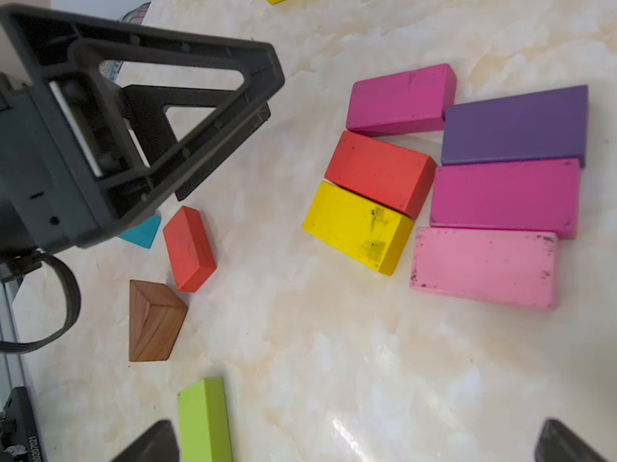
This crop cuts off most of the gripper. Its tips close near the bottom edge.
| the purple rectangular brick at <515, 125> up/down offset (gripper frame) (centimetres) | 5.6 up |
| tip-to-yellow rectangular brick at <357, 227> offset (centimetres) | 0.1 to the left, 0.2 up, 11.8 forward |
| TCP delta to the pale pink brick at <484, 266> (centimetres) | 5.4 to the right, 0.7 up, 7.4 forward |
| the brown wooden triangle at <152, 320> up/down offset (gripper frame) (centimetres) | 8.3 down |
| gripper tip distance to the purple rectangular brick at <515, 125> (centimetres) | 13.8 |
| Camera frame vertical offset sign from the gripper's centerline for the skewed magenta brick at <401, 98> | up |
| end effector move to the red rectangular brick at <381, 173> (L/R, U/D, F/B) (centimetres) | 1.2 to the right, 2.7 up, 13.0 forward |
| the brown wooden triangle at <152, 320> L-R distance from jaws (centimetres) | 14.9 to the left |
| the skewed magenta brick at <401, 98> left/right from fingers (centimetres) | 2.3 to the right |
